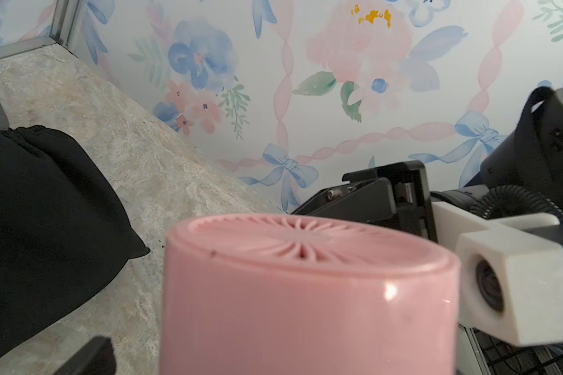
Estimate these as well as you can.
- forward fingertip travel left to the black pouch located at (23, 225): 17 centimeters
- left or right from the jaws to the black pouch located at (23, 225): Left
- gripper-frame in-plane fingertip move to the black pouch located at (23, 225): Left 22 centimeters; down 8 centimeters
